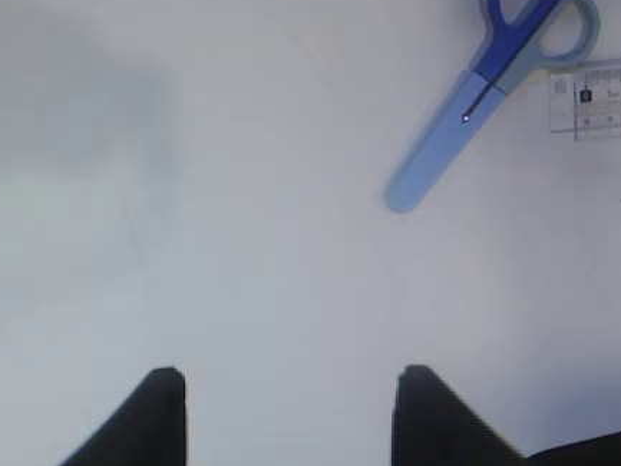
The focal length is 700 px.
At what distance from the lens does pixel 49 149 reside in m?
0.306

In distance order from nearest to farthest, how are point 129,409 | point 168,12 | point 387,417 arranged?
1. point 129,409
2. point 168,12
3. point 387,417

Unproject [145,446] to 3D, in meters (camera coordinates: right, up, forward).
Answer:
(-0.021, -0.027, 0.090)

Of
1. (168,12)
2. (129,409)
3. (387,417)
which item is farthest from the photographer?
(387,417)

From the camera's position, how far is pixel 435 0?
0.312 m

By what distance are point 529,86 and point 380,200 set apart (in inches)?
3.26

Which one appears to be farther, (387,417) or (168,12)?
(387,417)

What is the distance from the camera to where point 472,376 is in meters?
0.339

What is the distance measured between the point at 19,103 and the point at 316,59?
0.429 feet

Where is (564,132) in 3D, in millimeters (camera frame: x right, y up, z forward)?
(114, 45, 326)

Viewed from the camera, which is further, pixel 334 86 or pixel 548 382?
pixel 548 382

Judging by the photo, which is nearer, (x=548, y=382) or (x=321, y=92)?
(x=321, y=92)

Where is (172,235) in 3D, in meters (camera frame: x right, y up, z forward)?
(-0.062, -0.001, 0.316)

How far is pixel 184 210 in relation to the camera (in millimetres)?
315

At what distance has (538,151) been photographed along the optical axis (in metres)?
0.326

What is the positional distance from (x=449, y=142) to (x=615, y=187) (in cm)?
8.2

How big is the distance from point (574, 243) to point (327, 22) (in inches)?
5.97

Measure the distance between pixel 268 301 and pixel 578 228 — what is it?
0.481 feet

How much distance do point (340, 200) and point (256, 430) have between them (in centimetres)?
11.6

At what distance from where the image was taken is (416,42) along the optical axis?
31.4cm

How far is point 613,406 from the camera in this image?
0.347 meters

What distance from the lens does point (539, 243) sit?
332mm

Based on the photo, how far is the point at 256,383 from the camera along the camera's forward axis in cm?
33.0
